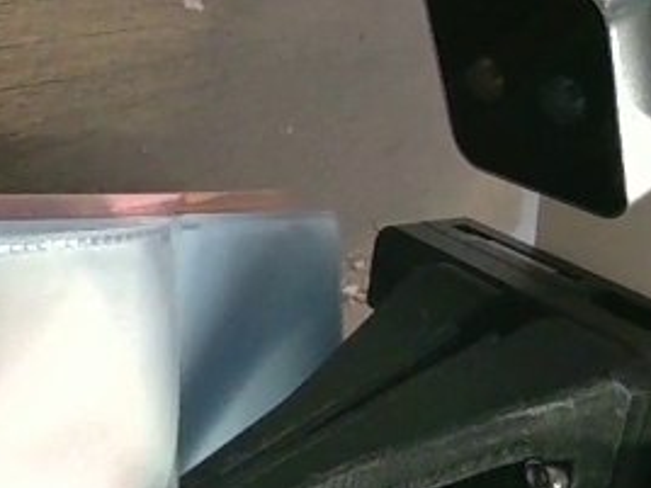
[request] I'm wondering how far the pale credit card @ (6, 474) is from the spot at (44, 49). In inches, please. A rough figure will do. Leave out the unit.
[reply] 3
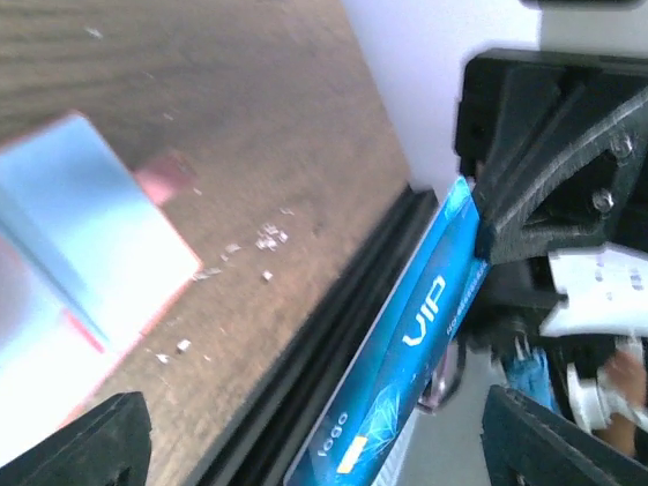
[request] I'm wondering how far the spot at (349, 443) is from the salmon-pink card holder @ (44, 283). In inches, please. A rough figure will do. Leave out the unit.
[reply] 6
